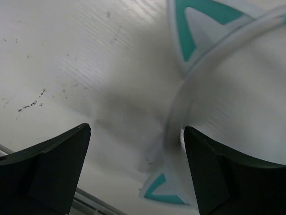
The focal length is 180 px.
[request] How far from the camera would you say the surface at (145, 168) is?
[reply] Roughly 18.1 centimetres
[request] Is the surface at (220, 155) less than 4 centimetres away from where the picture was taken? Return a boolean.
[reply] False
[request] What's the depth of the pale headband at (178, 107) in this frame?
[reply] Roughly 15.2 centimetres
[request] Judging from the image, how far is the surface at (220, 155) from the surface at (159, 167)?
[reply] Roughly 10.3 centimetres
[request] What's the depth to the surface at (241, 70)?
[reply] Roughly 13.5 centimetres
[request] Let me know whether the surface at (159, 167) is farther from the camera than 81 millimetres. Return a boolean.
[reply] True
